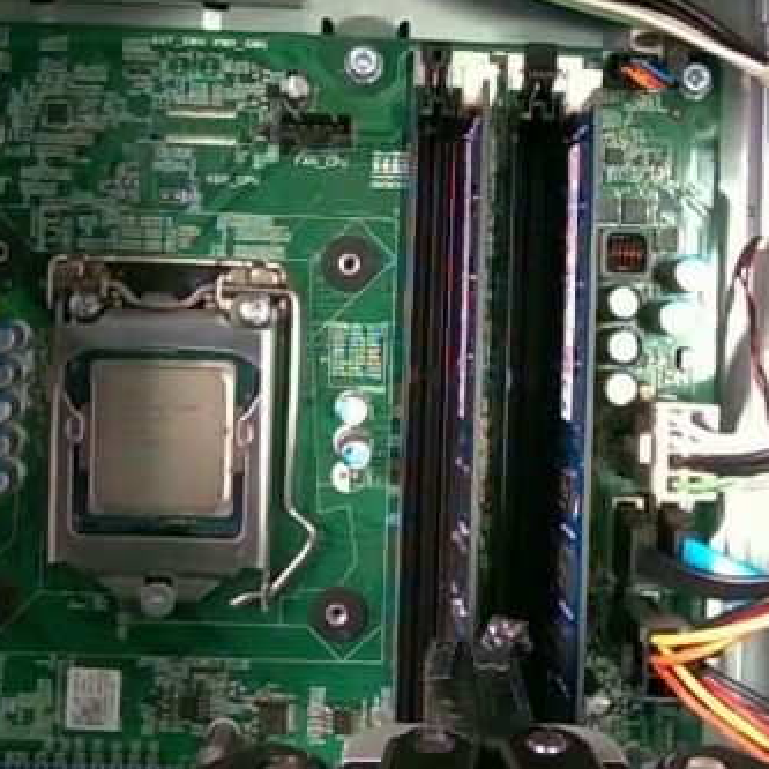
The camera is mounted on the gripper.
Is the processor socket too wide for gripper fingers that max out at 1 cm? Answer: Yes
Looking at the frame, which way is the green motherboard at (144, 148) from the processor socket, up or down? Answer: up
